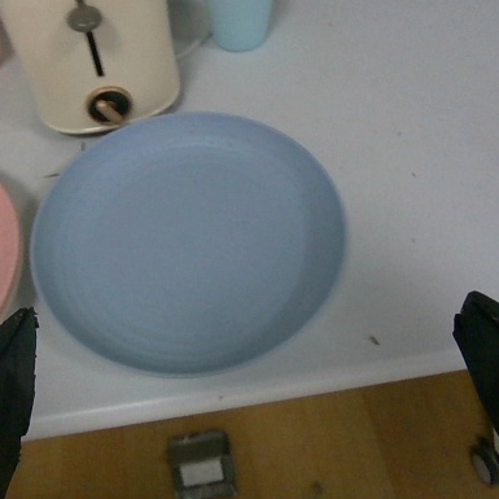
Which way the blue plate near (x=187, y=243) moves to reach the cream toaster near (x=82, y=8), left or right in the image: left.
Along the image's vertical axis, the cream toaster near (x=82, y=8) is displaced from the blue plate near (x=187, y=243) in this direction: up.
